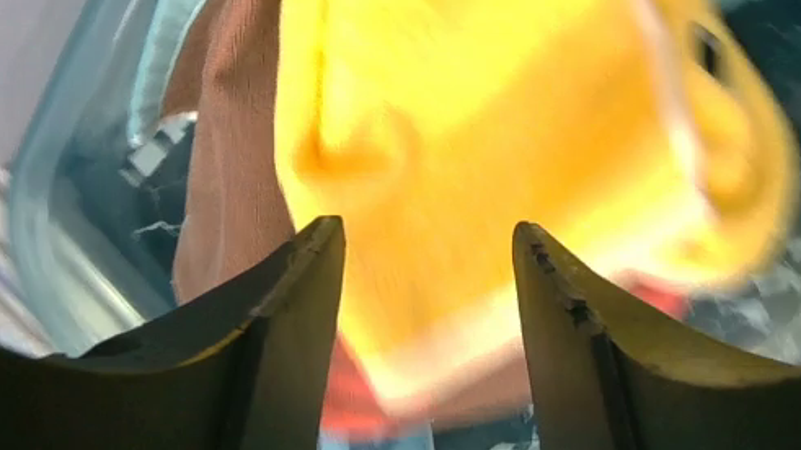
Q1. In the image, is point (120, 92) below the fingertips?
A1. No.

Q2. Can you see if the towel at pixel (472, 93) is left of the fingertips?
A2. No.

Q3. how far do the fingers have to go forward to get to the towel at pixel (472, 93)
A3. 2.5 inches.

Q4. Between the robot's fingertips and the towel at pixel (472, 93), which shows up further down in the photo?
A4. The robot's fingertips.

